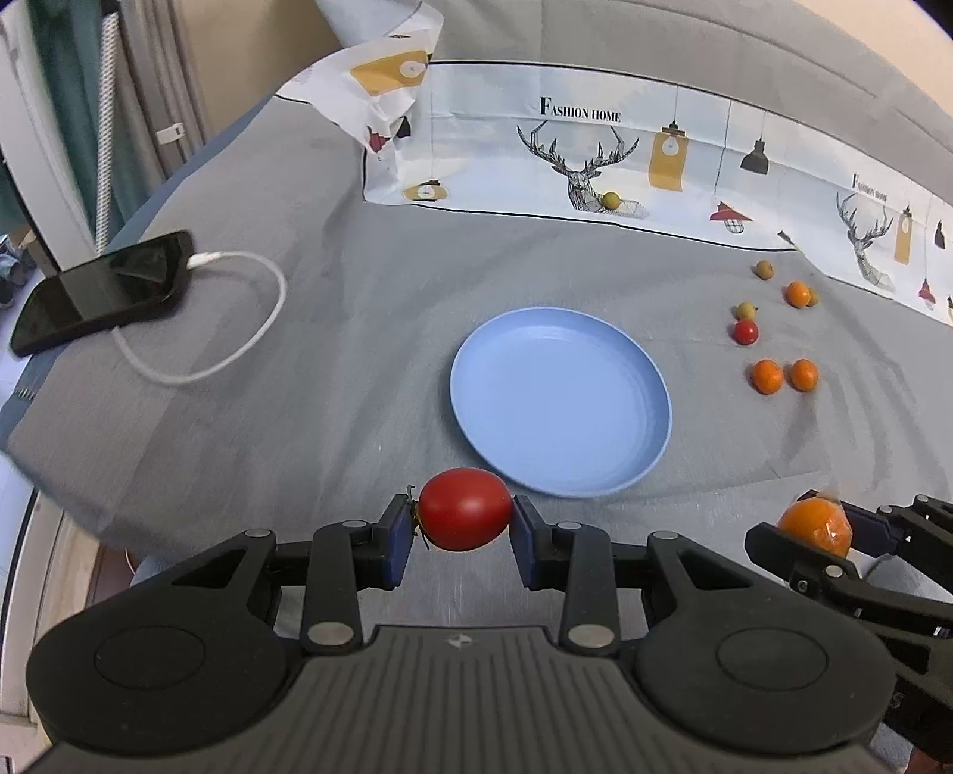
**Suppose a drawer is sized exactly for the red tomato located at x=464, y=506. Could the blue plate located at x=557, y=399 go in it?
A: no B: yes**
A

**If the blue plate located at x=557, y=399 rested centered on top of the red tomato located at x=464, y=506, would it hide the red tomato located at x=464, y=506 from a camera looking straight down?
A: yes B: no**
A

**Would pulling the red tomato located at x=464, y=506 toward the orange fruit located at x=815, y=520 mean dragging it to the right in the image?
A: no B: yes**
B

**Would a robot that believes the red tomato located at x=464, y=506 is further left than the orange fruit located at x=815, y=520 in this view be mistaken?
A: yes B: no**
B

